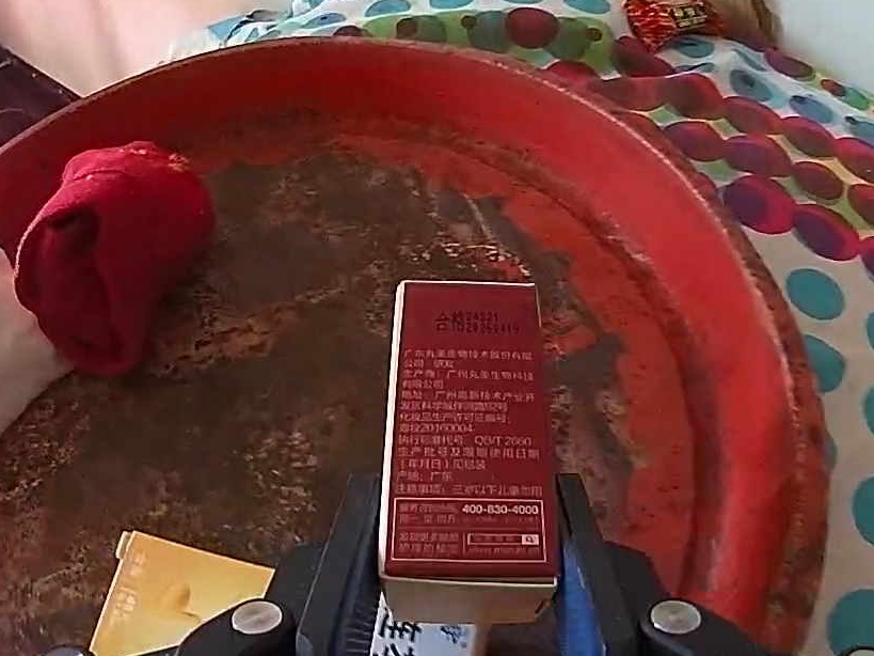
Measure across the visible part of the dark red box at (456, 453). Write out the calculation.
True size ≈ 2.7 cm
Opposite edges: (384, 452), (553, 455)
Size in pixels = √((553 - 384)² + (455 - 452)²) = 169 px
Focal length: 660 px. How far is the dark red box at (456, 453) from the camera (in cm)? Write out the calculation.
Distance from the camera = focal length · true size / size in pixels = 660 · 2.7 / 169 = 10.5 cm
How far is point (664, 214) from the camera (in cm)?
20.4
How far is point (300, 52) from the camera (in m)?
0.255
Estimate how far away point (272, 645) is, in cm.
7.0
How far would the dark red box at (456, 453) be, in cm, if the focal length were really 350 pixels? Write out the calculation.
Distance from the camera = focal length · true size / size in pixels = 350 · 2.7 / 169 = 5.6 cm
